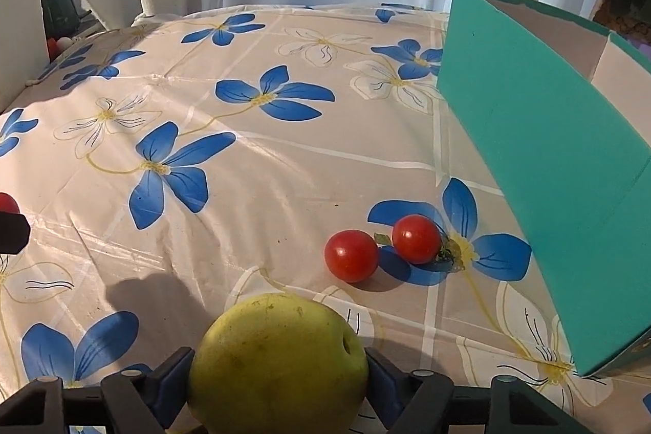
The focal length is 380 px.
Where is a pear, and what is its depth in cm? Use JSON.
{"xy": [278, 382], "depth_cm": 10.3}
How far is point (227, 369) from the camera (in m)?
0.106
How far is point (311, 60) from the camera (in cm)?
34.8
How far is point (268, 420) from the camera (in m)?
0.103
